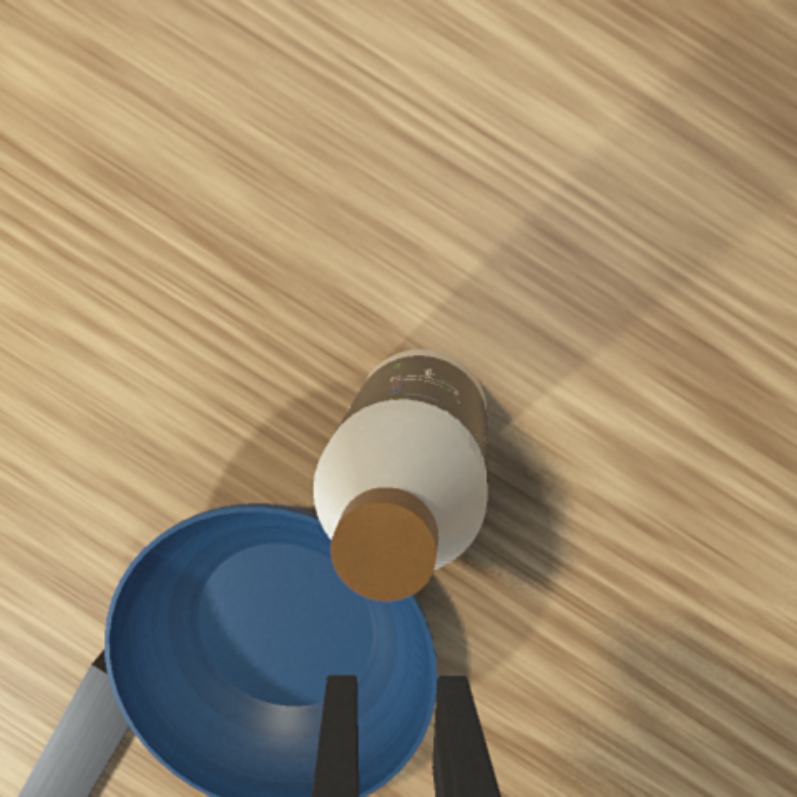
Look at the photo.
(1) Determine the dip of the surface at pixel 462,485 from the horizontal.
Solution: 63°
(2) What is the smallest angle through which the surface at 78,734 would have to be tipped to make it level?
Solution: 0°
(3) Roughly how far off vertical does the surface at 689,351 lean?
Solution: 90°
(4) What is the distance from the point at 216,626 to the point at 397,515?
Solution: 217 mm
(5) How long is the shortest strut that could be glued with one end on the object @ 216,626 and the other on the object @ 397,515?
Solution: 21 mm
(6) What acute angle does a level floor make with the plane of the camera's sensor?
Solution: 15°
